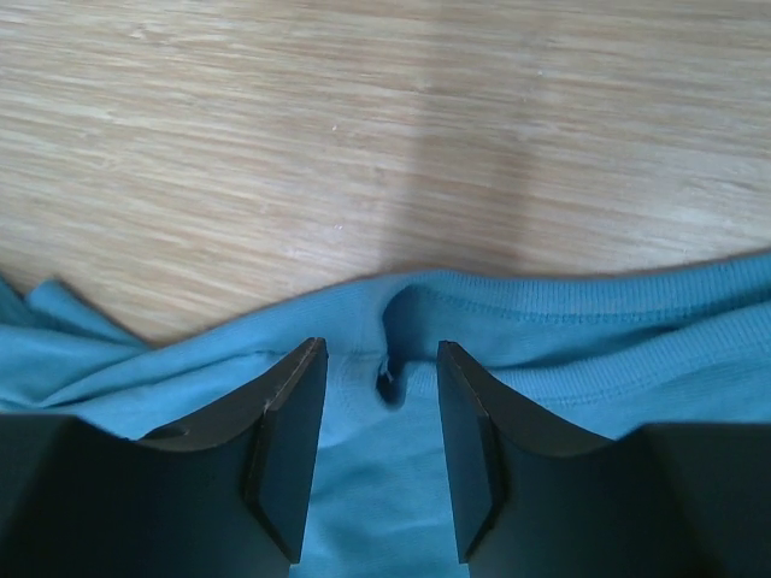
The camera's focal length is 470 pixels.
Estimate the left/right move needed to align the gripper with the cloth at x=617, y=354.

3.4 in to the right.

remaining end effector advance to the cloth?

0.3 in.

